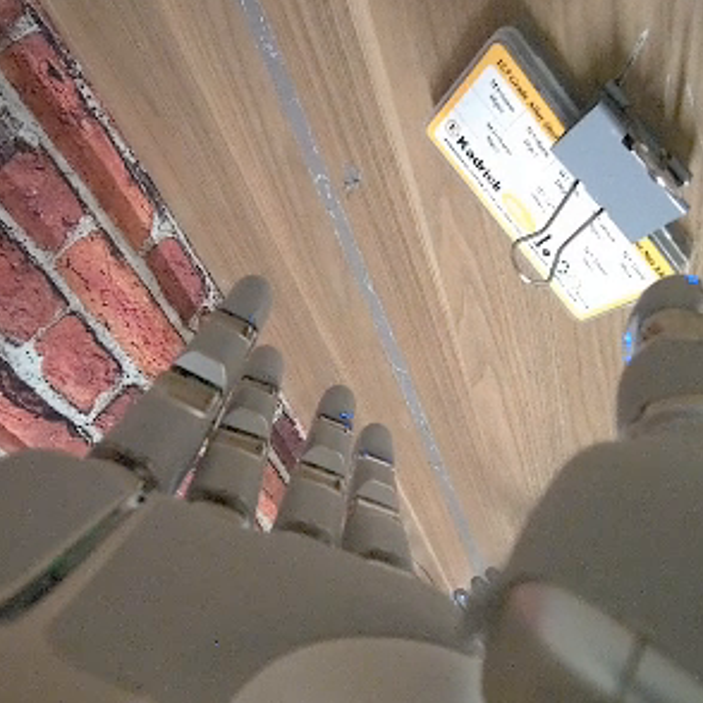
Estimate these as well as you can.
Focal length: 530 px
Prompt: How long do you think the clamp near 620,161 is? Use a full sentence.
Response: A ruler laid along the clamp near 620,161 would read about 0.05 m.

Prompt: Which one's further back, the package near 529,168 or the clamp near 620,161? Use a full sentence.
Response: Between the clamp near 620,161 and the package near 529,168, the one that lies farther from the camera is the package.

